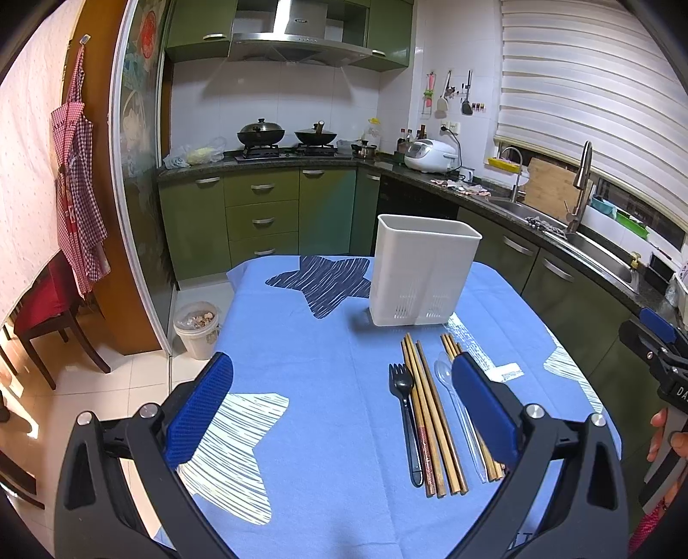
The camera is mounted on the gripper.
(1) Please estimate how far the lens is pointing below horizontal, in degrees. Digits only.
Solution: 32
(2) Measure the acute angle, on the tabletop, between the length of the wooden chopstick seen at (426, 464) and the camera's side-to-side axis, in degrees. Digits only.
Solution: 89
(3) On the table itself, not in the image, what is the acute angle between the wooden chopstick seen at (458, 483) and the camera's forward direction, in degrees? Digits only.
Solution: 7
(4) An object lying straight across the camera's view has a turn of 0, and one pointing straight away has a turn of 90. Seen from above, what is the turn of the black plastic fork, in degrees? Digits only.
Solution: 88
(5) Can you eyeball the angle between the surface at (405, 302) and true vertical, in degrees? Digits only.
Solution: 1
